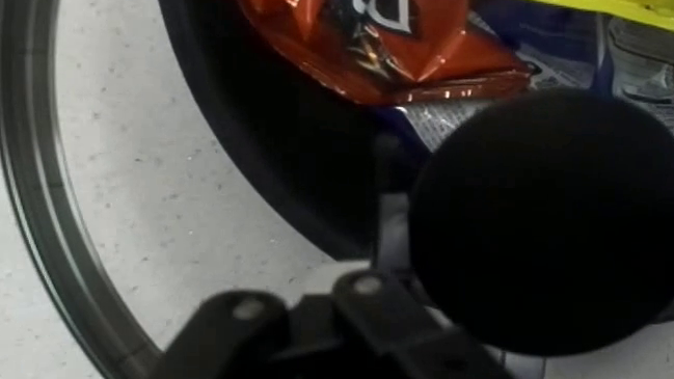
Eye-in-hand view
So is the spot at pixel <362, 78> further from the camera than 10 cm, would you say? Yes
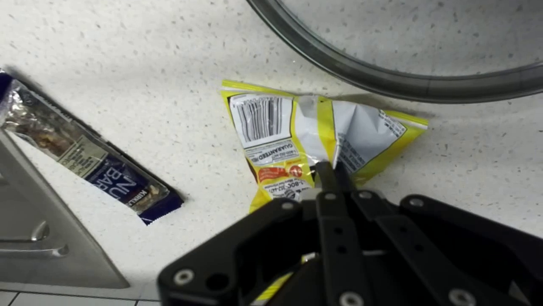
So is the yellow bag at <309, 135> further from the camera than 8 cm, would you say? Yes
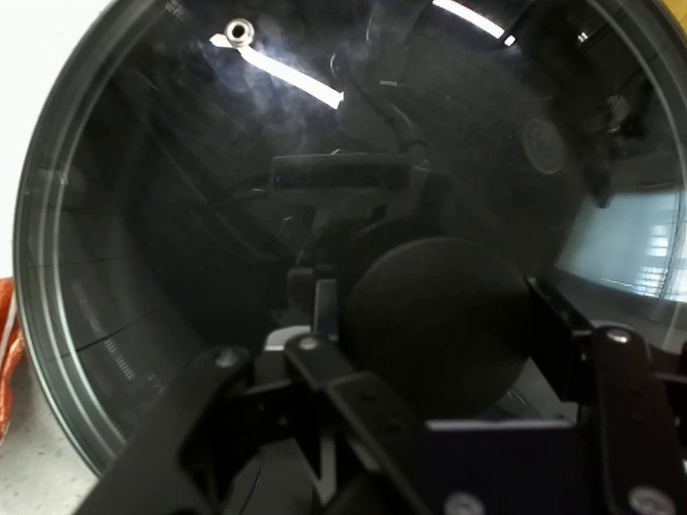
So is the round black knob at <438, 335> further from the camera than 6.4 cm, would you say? Yes
